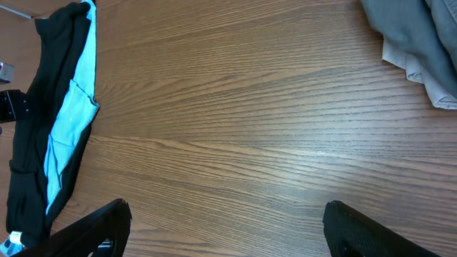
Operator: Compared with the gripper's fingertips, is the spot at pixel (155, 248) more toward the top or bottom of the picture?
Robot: Bottom.
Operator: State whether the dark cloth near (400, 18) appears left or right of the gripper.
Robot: Right!
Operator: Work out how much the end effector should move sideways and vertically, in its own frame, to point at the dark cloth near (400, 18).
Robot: Right 7.0 in and up 3.0 in.
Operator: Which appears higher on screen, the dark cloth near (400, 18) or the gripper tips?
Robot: The dark cloth near (400, 18).
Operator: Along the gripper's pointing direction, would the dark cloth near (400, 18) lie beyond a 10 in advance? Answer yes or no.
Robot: No.
